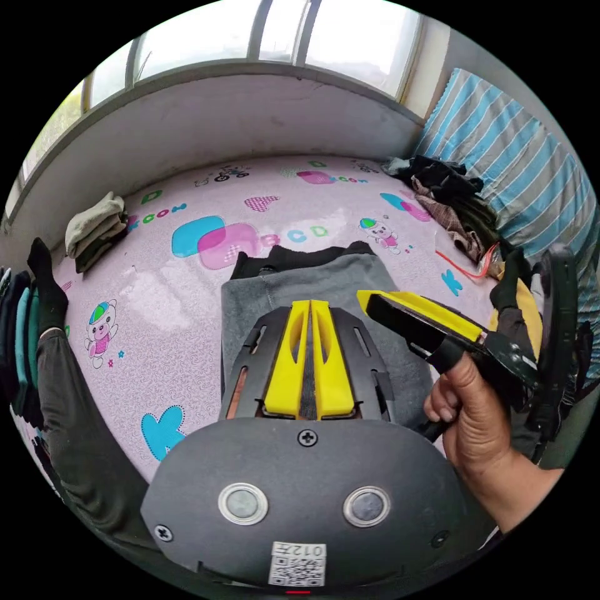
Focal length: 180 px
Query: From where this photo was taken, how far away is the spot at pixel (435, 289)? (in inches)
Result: It's 13.5 in away.
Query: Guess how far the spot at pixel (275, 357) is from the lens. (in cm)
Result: I'd say 8.1 cm.
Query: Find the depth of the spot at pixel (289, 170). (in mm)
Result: About 544 mm from the camera.
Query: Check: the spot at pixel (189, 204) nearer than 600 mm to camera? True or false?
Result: true
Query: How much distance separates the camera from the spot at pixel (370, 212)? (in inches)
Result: I'd estimate 18.0 in.
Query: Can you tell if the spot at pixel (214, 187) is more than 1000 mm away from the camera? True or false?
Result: false
